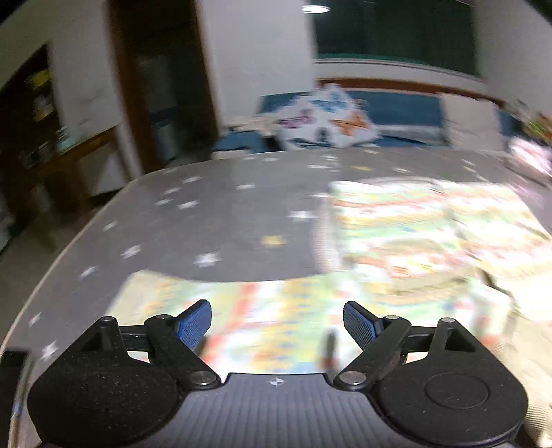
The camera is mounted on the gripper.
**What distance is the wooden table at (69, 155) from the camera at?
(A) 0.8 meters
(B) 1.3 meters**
B

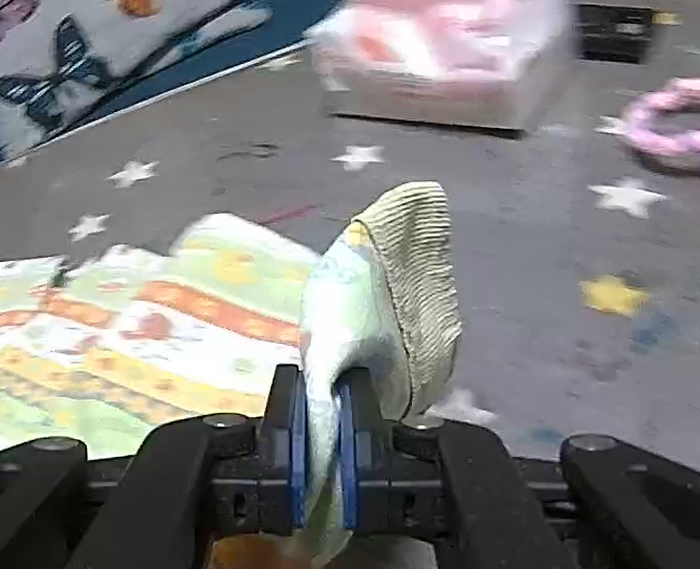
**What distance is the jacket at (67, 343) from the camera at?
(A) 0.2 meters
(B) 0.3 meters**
B

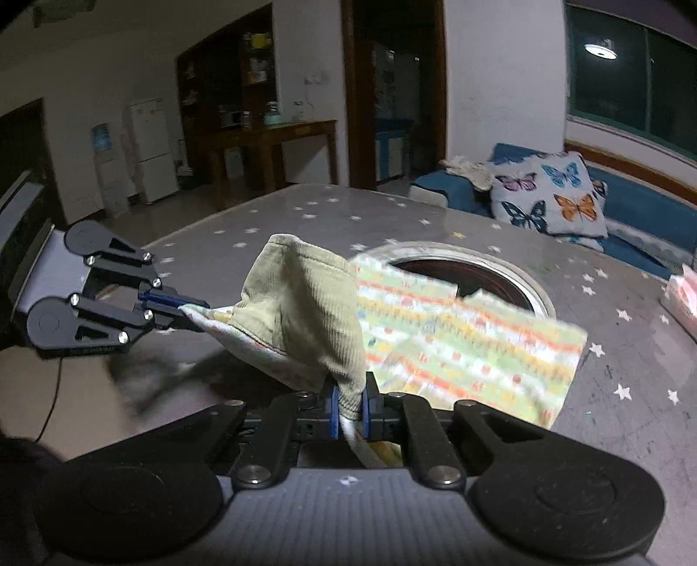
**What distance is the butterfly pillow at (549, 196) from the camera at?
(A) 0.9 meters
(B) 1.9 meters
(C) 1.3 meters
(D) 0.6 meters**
C

